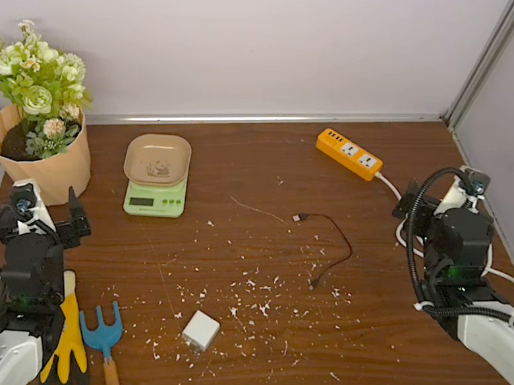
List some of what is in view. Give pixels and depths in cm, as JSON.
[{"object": "blue garden fork", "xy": [102, 334], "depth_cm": 87.2}, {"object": "green white artificial flowers", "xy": [48, 94], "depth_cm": 91.4}, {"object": "green electronic scale", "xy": [142, 200], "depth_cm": 106.3}, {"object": "beige panda bowl", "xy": [151, 160], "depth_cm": 110.3}]
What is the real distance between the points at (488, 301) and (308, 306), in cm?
35.9
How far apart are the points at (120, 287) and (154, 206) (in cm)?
18.9
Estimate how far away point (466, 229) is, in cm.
64.4
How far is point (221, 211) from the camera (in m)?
1.05
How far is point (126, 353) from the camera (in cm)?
86.7
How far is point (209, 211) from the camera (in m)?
1.06
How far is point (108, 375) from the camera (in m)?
0.82
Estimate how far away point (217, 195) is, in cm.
108.4
